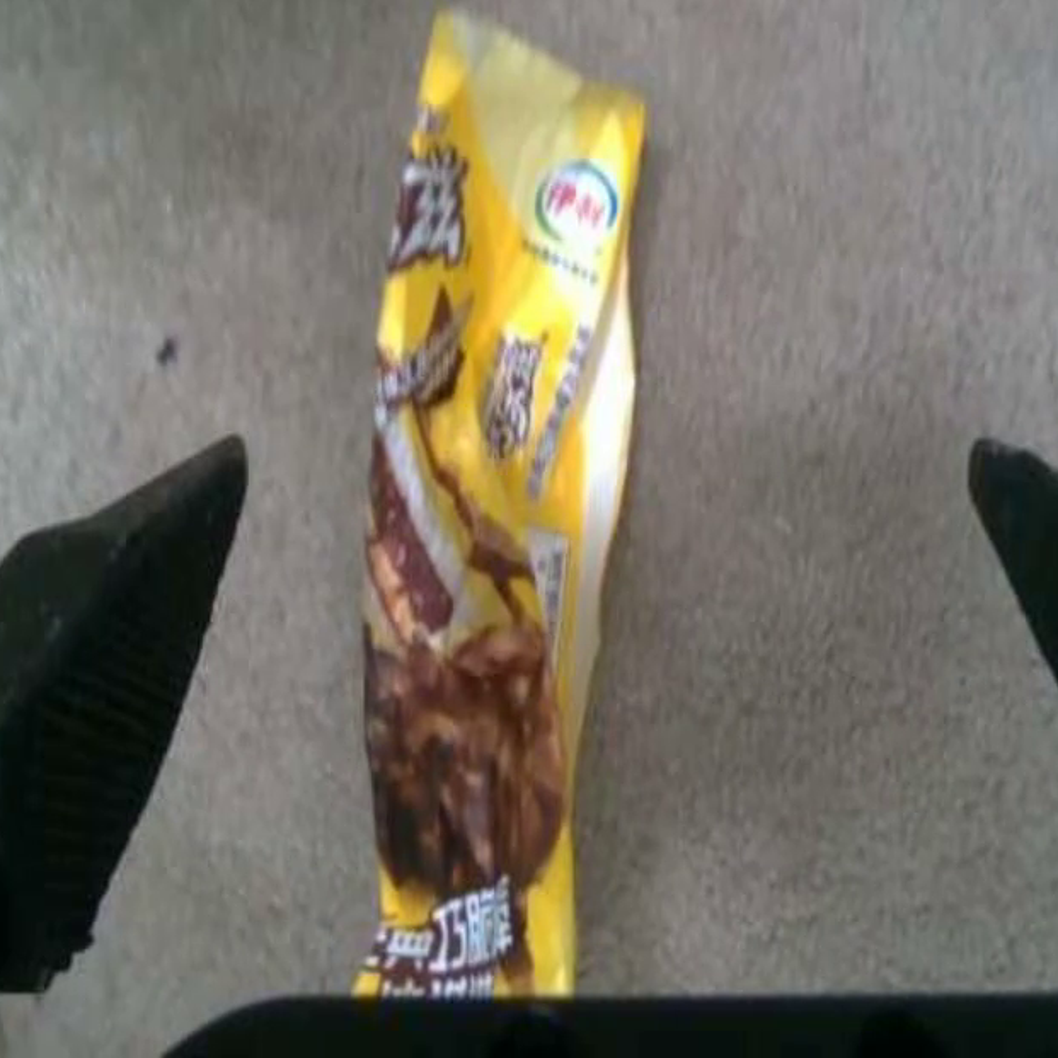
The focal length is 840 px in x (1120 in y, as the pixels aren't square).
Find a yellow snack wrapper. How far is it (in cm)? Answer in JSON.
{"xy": [491, 479], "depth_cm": 20.7}
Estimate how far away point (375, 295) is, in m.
0.241
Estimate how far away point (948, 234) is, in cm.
24.2
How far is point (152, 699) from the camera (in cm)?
9.6
